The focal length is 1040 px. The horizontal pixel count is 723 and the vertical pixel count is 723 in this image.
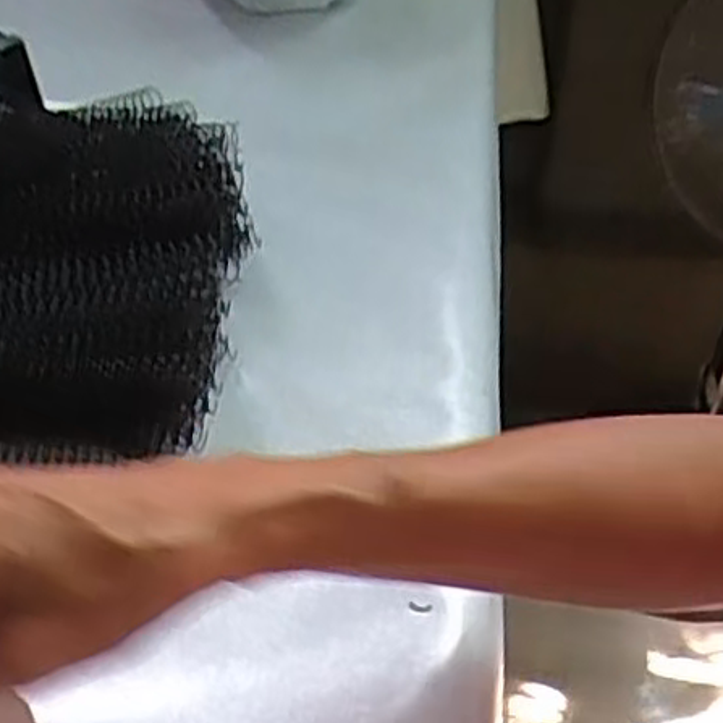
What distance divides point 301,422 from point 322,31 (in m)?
0.48

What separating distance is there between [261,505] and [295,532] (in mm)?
12

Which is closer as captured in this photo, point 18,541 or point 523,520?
point 18,541

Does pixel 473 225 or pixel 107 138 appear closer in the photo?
pixel 107 138

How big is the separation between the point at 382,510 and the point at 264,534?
0.121 feet

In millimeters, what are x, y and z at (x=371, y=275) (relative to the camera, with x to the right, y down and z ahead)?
(5, -46, 599)

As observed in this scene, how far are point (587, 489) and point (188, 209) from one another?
0.29m

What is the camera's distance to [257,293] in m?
0.57

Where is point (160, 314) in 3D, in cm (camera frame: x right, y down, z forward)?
(-9.0, -2.0, 47.3)

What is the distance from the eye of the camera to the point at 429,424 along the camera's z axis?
488 mm

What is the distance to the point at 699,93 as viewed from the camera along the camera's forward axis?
115.3cm

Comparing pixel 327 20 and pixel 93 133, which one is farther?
pixel 327 20

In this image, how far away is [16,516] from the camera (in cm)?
24.0

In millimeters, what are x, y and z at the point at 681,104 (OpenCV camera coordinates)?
(331, -259, 1155)

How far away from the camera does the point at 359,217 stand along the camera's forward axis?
2.089 feet

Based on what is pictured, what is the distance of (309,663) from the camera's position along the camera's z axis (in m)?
0.38

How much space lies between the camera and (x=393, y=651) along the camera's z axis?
0.39 m

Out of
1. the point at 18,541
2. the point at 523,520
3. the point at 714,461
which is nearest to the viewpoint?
the point at 18,541

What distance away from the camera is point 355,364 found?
52.5 cm

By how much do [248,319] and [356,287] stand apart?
0.07 meters

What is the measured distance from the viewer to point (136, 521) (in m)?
0.25

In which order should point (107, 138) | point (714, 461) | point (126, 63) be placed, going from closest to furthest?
point (714, 461), point (107, 138), point (126, 63)

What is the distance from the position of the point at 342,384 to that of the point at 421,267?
125 mm
